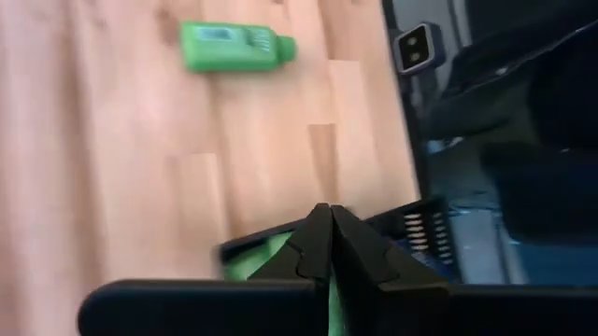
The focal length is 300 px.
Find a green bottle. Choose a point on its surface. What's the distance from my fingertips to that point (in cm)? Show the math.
Where the fingertips would meet: at (328, 223), depth ≈ 11.0 cm
Green bottle: at (225, 47), depth ≈ 25.2 cm
Forward = object depth − fingertip depth = 25.2 − 11.0 = 14.2 cm
Right of the fingertips ≈ -7.3 cm
Down from the fingertips ≈ -12.2 cm
Distance = √(forward² + right² + down²) = √(14.2² + (-7.3)² + (-12.2)²) = 20.1 cm
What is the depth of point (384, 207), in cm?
34.2
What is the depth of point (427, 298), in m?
0.040
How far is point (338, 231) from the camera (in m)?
0.085
